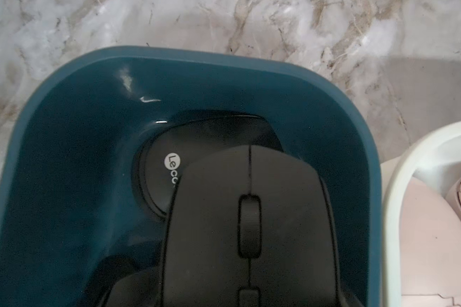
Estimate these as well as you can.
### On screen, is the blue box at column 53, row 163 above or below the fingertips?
The blue box at column 53, row 163 appears above the fingertips in the frame.

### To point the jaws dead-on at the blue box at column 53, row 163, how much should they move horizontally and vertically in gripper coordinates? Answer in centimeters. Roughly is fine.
Move the gripper 10 cm to the left and 3 cm up.

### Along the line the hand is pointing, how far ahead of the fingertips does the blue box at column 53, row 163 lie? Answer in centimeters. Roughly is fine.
4 cm.

